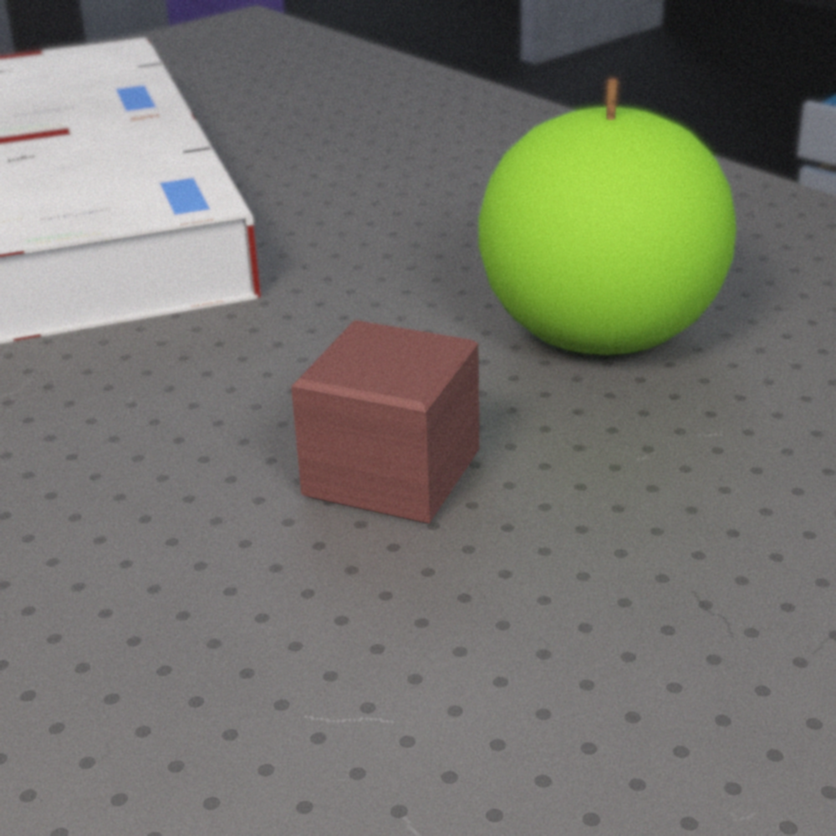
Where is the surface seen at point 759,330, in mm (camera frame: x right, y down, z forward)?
(97, -25, 385)

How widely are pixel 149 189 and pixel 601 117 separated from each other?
0.474ft

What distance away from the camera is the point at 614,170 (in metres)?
0.337

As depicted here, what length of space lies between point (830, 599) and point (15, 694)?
0.168 m

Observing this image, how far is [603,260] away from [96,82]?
0.826ft

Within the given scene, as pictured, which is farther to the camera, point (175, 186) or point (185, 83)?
point (185, 83)

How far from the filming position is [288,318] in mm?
401

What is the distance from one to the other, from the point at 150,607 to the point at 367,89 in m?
0.339

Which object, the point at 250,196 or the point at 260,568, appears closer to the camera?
the point at 260,568

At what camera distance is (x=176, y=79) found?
59.4cm

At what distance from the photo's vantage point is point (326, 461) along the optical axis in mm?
312

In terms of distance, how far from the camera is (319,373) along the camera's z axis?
0.307 meters

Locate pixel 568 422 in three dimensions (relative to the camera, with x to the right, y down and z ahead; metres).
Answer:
(0.039, 0.001, 0.347)

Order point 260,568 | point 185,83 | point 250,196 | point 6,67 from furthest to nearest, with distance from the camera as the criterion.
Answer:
point 185,83, point 6,67, point 250,196, point 260,568

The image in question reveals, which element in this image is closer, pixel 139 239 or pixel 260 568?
pixel 260 568

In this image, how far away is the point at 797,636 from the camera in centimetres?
27.6

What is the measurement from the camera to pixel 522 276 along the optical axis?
0.349m

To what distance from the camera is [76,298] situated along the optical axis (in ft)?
1.298

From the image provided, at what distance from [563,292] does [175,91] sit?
214 mm

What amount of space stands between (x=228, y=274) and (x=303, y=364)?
0.048 m

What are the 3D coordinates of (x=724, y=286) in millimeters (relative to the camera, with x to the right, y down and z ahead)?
(92, -40, 409)

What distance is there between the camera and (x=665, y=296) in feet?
1.128

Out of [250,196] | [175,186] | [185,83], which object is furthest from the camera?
[185,83]
